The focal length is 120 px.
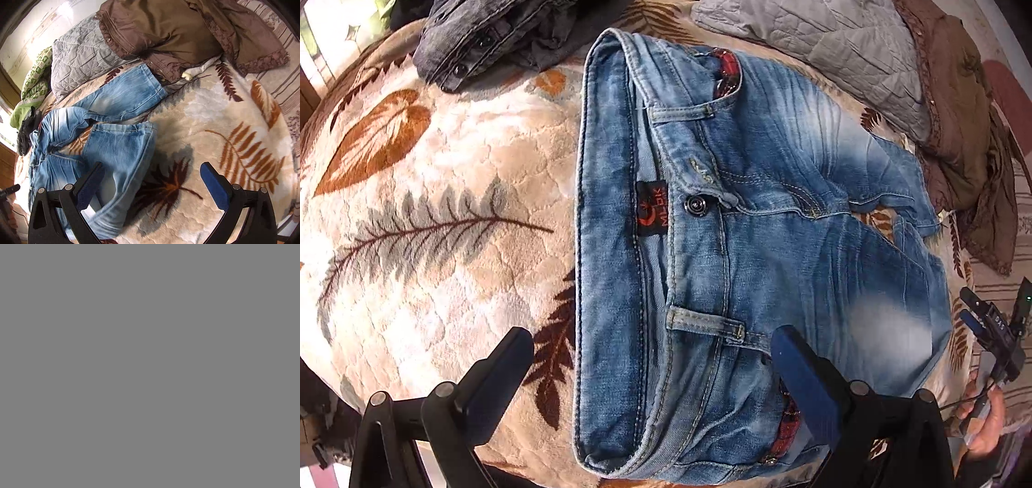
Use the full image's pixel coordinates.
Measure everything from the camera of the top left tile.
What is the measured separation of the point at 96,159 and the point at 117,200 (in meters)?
0.100

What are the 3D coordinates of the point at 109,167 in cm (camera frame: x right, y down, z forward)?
(-7.3, 6.5, 18.0)

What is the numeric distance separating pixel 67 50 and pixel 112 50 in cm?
30.6

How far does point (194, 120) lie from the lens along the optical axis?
0.672ft

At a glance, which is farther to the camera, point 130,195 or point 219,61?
point 219,61

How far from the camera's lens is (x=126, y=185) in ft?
0.424

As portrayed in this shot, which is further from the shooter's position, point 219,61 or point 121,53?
point 219,61

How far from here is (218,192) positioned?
0.069 metres

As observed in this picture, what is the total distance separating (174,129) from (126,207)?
151mm

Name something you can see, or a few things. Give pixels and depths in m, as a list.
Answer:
- leaf-print blanket [215, 131]: 0.181 m

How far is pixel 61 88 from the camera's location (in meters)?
0.369

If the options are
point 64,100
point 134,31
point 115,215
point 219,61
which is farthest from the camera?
point 64,100

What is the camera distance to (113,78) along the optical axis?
35.3 cm

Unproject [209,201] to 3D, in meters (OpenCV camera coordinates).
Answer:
(0.085, 0.107, 0.130)

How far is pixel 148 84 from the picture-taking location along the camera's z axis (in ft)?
0.892

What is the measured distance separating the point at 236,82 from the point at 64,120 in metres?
0.470

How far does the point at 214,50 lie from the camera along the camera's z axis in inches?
8.85

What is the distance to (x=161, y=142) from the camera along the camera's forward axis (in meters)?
0.199
